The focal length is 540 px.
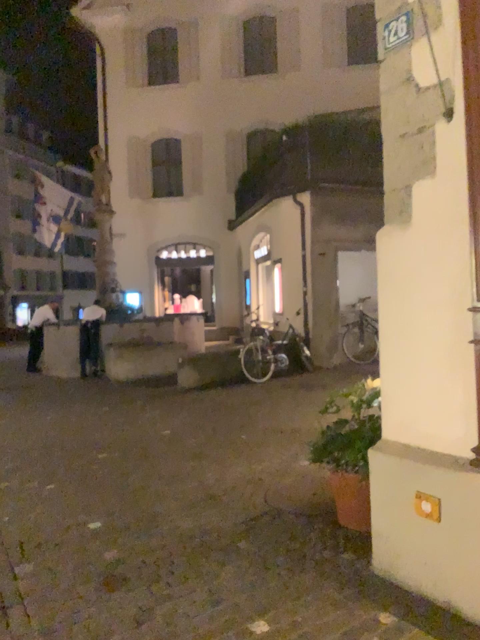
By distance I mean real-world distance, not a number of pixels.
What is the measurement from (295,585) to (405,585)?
570mm

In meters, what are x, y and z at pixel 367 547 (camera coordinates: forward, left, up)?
(3.08, -0.74, -1.35)

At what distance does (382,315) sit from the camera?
3.02 meters

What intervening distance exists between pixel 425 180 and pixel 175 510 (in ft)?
9.32

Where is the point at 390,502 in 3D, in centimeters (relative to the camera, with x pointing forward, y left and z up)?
(280, -79, -99)

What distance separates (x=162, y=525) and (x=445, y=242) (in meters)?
2.62

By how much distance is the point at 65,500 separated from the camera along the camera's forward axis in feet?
14.1

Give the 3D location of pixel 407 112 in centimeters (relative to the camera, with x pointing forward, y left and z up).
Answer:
(281, -88, 105)

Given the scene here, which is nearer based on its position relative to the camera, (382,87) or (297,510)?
(382,87)

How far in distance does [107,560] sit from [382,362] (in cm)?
206

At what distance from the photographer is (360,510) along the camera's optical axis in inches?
130

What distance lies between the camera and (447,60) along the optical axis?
101 inches

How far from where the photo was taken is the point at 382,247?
118 inches

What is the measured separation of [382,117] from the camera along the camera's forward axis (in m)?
3.00

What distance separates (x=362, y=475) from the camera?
10.7 ft

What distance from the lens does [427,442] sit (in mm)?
2770

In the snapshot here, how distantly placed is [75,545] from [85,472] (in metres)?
1.43

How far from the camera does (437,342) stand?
269 centimetres

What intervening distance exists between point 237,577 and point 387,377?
4.59 ft
